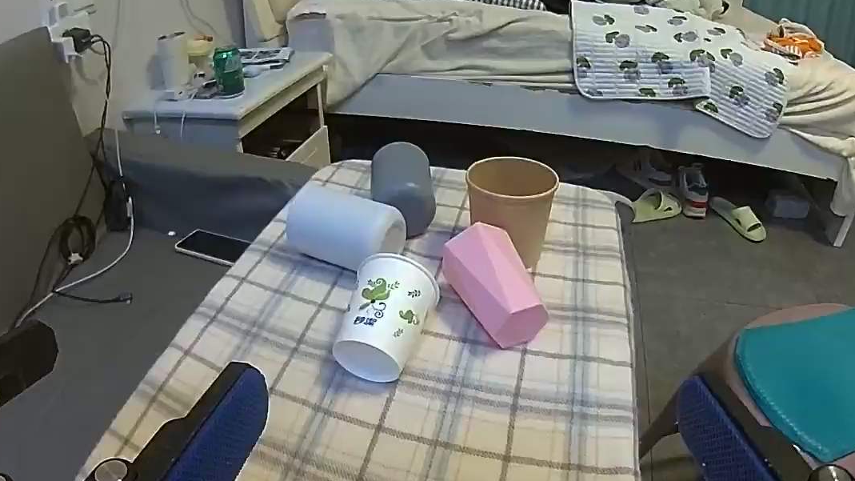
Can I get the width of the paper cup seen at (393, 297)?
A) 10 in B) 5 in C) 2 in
C
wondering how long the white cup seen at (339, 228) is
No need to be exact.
5 in
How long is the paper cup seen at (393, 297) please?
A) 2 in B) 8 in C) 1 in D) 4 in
D
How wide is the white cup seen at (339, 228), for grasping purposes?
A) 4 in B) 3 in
B
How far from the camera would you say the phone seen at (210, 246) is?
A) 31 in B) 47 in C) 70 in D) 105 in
A
